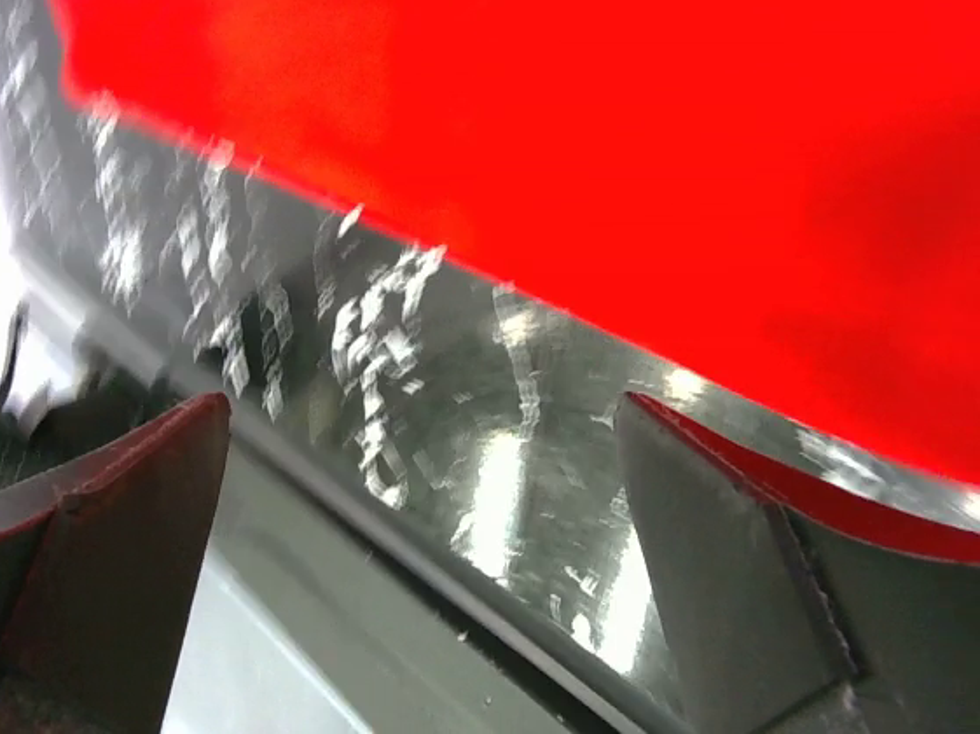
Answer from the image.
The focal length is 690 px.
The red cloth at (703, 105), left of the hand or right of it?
right
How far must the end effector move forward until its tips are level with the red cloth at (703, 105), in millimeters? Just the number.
59
